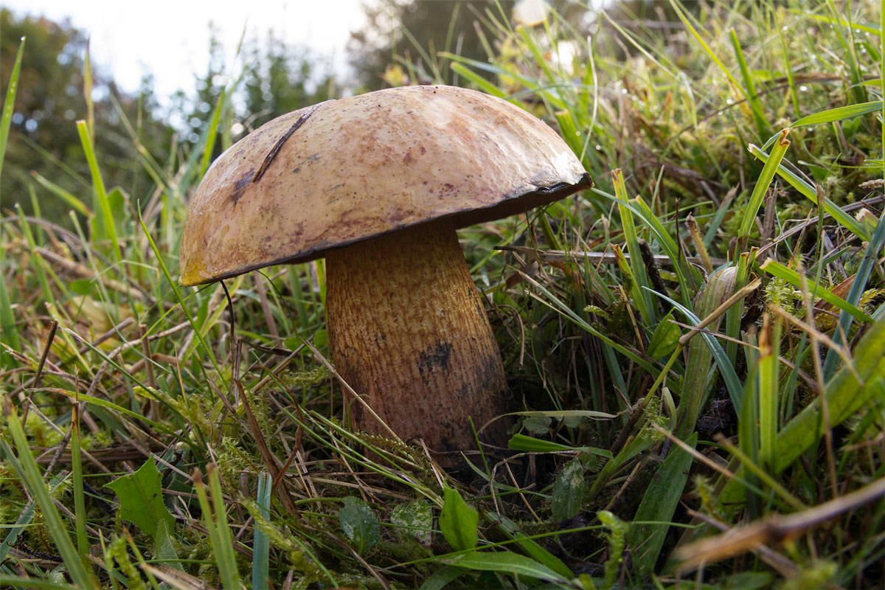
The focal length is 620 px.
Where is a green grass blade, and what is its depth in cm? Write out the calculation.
Pixel: (178, 296)
Edge pixels: (138, 213), (220, 374)
Apparent size = √((220 − 138)² + (374 − 213)²) = 181 px
Actual size ≈ 6.4 cm
Distance = focal length × actual size ÷ apparent size = 620 × 6.4 ÷ 181 = 21.9 cm
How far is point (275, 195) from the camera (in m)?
0.172
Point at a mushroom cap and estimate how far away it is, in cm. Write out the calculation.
Pixel: (368, 178)
Edge pixels: (187, 217), (556, 136)
Apparent size = √((556 − 187)² + (217 − 136)²) = 378 px
Actual size ≈ 10.6 cm
Distance = focal length × actual size ÷ apparent size = 620 × 10.6 ÷ 378 = 17.4 cm
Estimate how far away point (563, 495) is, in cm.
17.6
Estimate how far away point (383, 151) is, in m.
0.170
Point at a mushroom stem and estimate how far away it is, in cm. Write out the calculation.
Pixel: (414, 337)
Edge pixels: (372, 238), (462, 448)
Apparent size = √((462 − 372)² + (448 − 238)²) = 228 px
Actual size ≈ 7.8 cm
Distance = focal length × actual size ÷ apparent size = 620 × 7.8 ÷ 228 = 21.2 cm
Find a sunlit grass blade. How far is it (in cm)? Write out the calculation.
Pixel: (634, 253)
Edge pixels: (616, 168), (649, 324)
Apparent size = √((649 − 616)² + (324 − 168)²) = 159 px
Actual size ≈ 5.3 cm
Distance = focal length × actual size ÷ apparent size = 620 × 5.3 ÷ 159 = 20.7 cm
